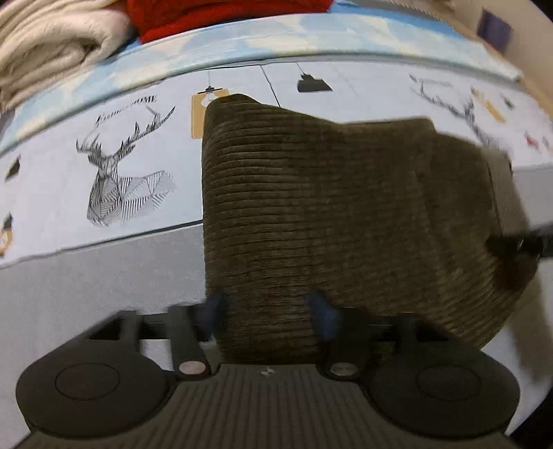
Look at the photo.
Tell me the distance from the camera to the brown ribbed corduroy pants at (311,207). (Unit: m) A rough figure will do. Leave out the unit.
0.17
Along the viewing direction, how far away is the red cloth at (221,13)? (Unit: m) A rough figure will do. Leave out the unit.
0.49
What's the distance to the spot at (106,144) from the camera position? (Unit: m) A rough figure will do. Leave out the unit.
0.31
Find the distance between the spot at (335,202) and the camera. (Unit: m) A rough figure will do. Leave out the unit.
0.17
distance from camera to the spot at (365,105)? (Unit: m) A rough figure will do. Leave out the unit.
0.34
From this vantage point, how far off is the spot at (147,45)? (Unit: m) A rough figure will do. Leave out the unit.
0.49
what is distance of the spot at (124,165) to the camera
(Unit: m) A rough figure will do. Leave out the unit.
0.29
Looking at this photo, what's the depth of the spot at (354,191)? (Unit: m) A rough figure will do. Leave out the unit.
0.17
